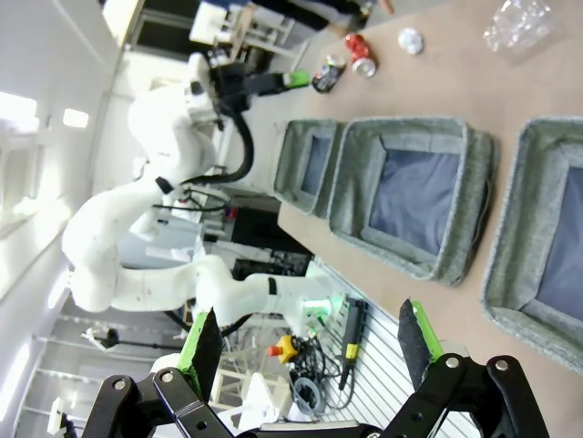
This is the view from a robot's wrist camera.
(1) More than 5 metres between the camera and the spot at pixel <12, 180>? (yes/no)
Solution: no
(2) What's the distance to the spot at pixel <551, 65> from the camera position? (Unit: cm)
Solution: 30.2
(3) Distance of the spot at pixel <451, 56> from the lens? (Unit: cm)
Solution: 48.1
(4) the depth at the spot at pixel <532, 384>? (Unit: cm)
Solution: 28.8
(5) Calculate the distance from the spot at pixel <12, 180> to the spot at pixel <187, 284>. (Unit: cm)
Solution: 275.5
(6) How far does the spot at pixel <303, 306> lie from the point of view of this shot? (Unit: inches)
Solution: 37.3
